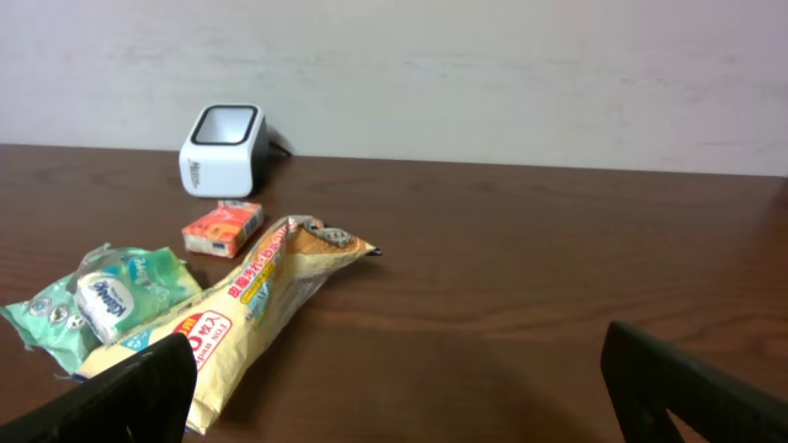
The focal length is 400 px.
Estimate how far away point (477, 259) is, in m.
0.40
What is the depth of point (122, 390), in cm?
7.1
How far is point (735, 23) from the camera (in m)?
0.50
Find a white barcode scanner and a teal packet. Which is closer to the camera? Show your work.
White barcode scanner: at (225, 145), depth ≈ 47.7 cm
Teal packet: at (136, 288), depth ≈ 28.9 cm
Compare the depths: 28.9 < 47.7
Closer: teal packet
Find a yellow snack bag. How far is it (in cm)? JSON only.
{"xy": [230, 320], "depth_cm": 23.3}
